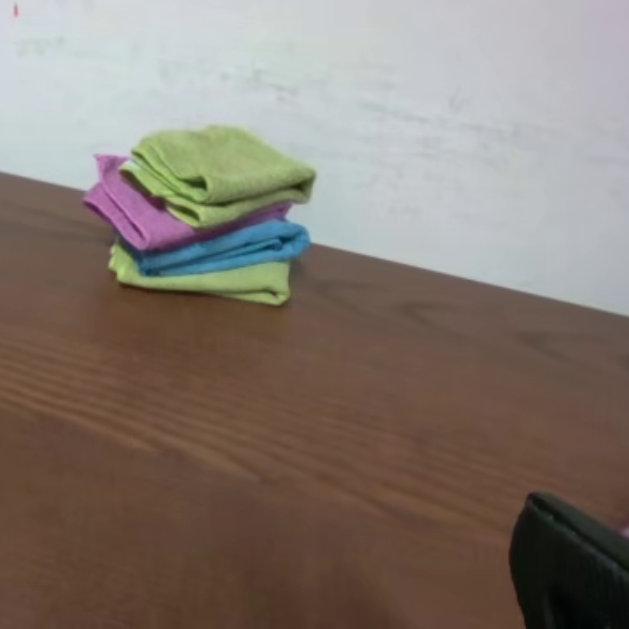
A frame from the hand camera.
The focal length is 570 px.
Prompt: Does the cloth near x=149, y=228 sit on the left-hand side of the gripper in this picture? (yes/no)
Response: Yes.

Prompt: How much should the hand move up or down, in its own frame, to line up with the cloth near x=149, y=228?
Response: Down 6.2 cm.

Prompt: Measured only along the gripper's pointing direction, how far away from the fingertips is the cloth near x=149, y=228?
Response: 35.7 cm.

